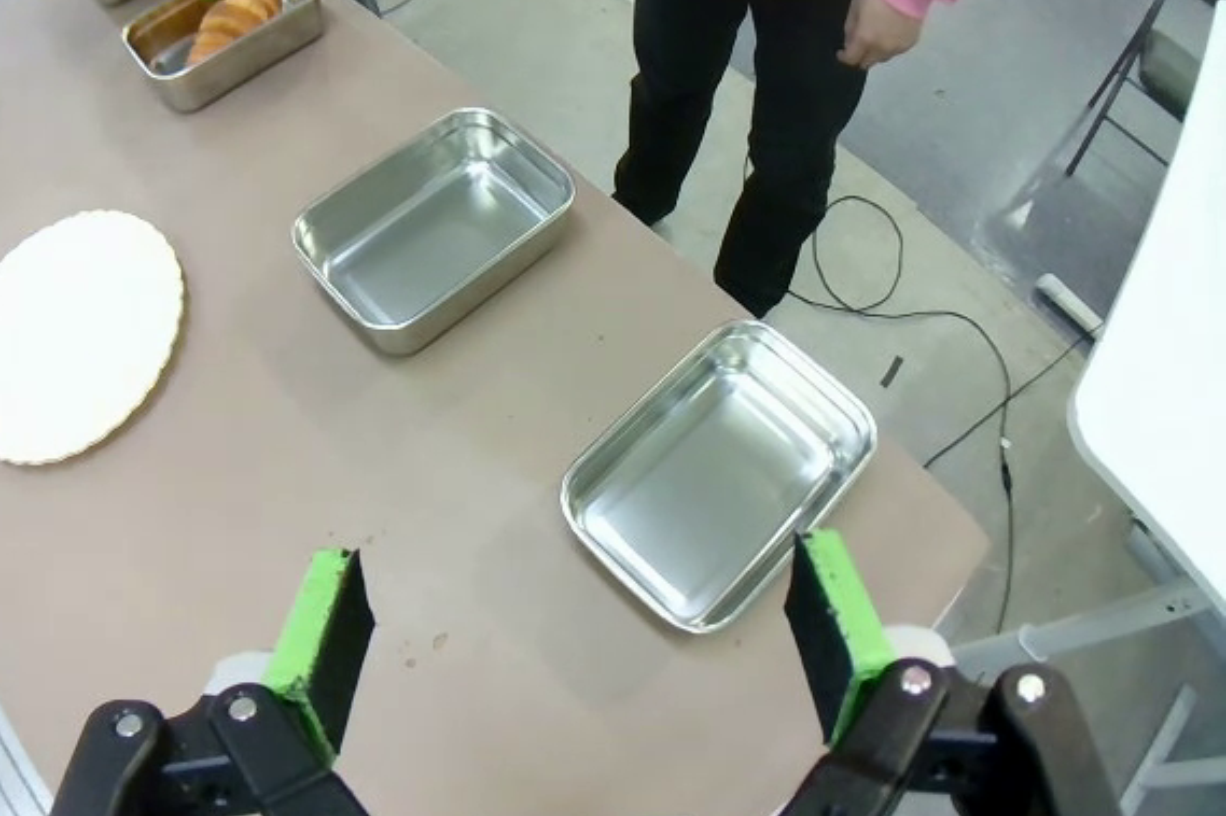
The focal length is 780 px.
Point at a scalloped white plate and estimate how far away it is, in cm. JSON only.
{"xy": [70, 328], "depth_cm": 54.1}
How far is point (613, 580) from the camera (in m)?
0.47
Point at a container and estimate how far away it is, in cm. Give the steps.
Position in the image: (434, 227)
Opposite edges: (335, 300), (537, 146)
Size in the image = sqrt((537 - 335)**2 + (300 - 146)**2) = 254 px
Actual size ~ 19.1 cm
Depth = focal length * actual size / size in the image = 780 * 19.1 / 254 = 58.7 cm
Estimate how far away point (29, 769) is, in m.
0.50
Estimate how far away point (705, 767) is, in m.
0.41
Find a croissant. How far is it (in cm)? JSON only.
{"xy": [257, 5], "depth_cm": 66.9}
